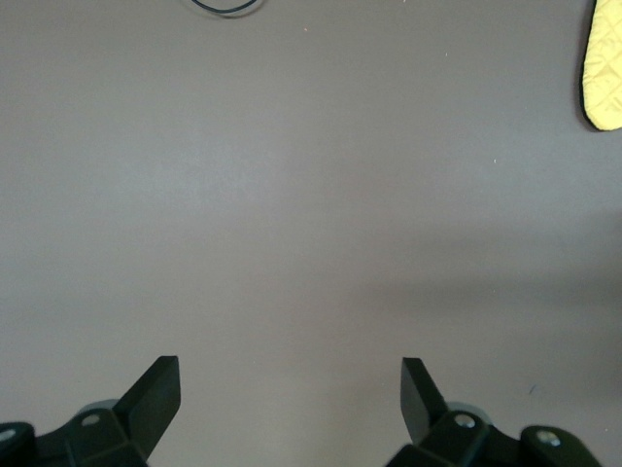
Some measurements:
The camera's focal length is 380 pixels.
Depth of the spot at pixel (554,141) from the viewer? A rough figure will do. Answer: 58 cm.
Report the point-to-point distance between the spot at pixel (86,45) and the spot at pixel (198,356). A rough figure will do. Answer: 53 cm.
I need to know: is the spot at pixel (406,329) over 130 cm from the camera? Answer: Nope.
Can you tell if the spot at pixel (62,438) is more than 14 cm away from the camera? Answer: Nope.
